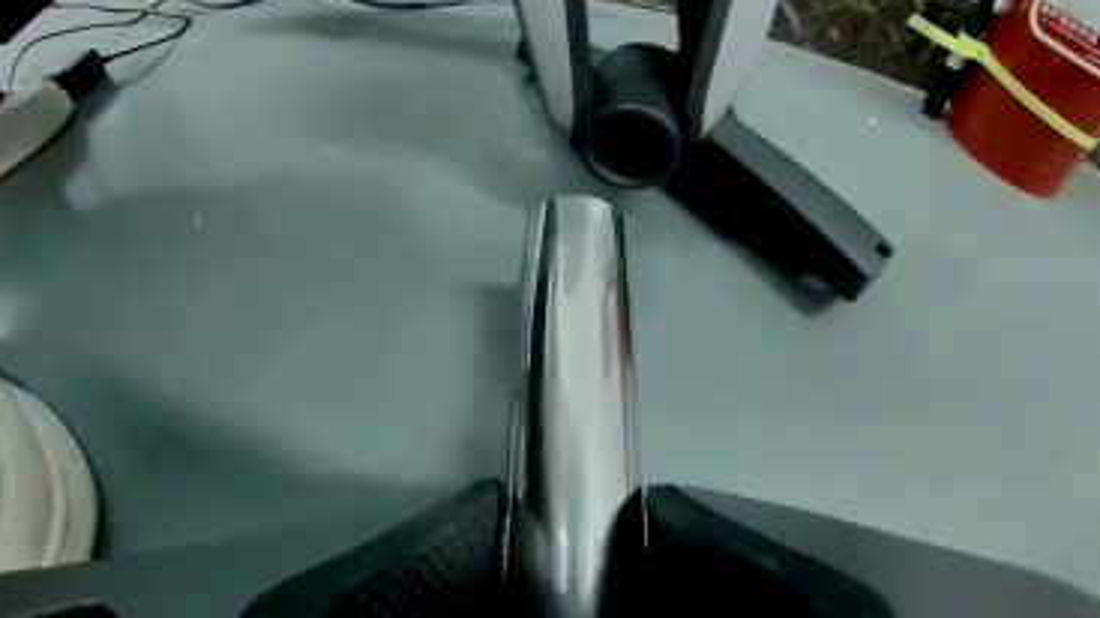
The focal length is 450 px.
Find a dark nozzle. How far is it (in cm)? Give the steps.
Location: (633, 139)
Opposite edges: (588, 117), (675, 117)
Span in the image = 675 - 588 = 87 px
Real span ≈ 3.4 cm
Distance = focal length × real span / span in the image = 450 × 3.4 / 87 = 17.6 cm
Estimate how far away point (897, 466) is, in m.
0.15
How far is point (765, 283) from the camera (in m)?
0.21
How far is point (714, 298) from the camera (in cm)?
20.3
